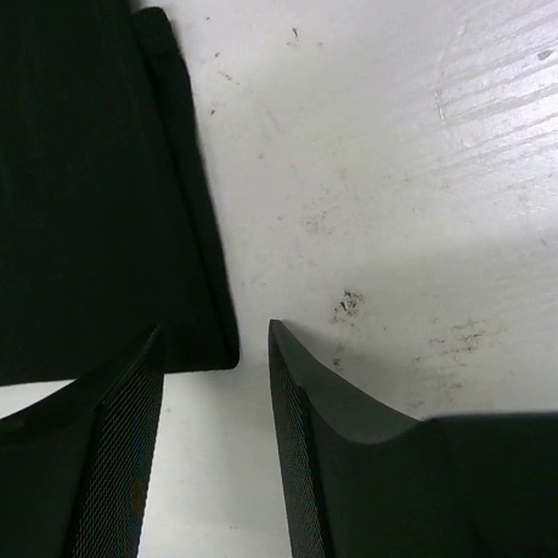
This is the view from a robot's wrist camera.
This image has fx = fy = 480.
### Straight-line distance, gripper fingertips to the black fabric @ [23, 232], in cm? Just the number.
12.0

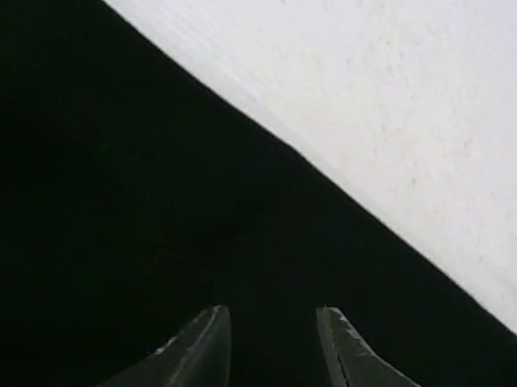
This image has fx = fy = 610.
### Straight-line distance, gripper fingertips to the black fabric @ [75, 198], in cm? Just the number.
10.1

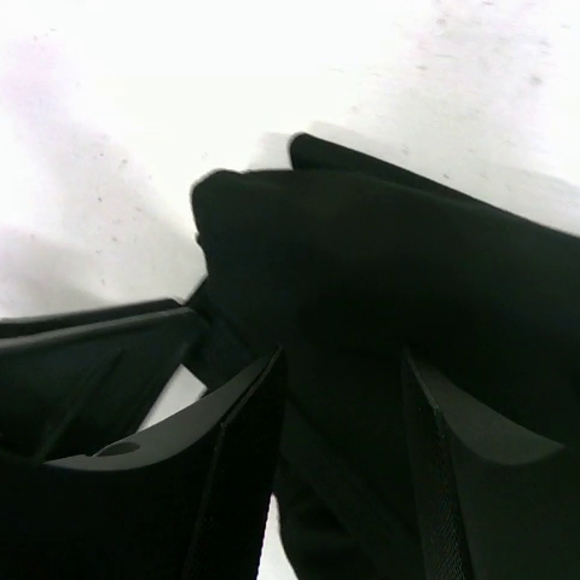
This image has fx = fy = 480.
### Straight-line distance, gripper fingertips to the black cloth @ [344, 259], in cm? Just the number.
4.1

